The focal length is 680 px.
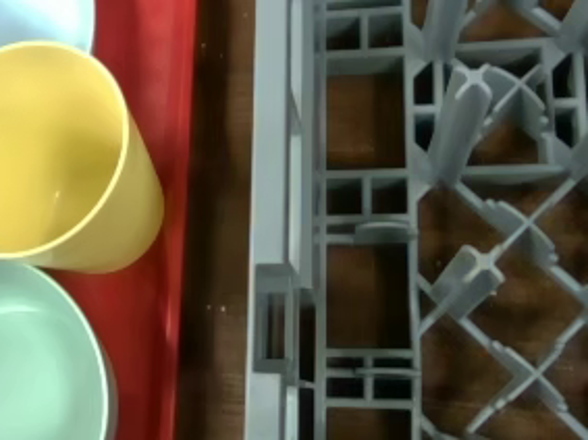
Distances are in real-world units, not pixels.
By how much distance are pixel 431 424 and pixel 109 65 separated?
21.4cm

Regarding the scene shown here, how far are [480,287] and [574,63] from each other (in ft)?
0.417

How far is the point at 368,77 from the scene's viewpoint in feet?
1.000

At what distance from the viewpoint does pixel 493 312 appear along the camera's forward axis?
275 mm

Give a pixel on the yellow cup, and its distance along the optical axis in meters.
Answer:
(40,150), 0.265 meters

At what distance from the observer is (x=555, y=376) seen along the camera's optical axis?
10.46 inches

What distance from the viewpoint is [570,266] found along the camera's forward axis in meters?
0.277

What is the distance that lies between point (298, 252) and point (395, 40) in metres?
0.133

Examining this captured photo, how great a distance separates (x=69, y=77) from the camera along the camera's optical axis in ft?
0.777

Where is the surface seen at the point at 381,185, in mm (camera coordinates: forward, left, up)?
(279, -34, 13)

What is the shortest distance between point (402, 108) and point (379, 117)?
10mm

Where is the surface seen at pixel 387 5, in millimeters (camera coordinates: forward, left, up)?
(297, -38, 90)

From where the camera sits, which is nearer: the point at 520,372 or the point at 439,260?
the point at 520,372

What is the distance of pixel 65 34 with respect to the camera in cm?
31.9

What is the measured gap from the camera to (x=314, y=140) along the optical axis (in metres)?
0.272

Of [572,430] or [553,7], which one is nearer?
[572,430]

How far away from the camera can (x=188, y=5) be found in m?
0.310
